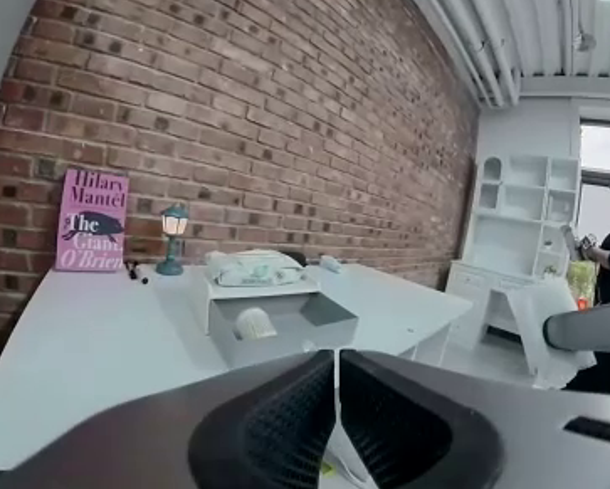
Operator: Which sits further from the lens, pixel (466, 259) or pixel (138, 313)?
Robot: pixel (466, 259)
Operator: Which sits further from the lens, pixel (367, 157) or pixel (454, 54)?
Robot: pixel (454, 54)
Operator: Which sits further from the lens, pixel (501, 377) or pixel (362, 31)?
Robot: pixel (501, 377)
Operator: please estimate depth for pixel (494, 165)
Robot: approximately 7.2 feet
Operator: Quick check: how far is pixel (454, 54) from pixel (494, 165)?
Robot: approximately 4.0 feet
